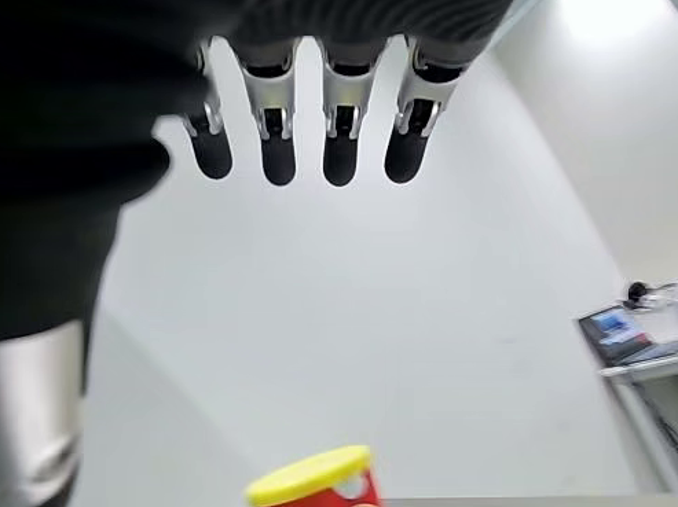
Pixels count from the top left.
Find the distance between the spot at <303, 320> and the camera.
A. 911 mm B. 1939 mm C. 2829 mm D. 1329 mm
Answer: A
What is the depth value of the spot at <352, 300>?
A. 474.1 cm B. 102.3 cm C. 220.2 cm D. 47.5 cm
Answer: B
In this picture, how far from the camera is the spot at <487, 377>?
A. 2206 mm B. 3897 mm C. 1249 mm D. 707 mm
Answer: C
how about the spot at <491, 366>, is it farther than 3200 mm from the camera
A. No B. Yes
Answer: A
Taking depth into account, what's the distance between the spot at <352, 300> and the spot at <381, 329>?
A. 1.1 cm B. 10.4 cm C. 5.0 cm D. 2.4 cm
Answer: B
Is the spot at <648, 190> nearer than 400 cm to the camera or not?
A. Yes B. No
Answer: A
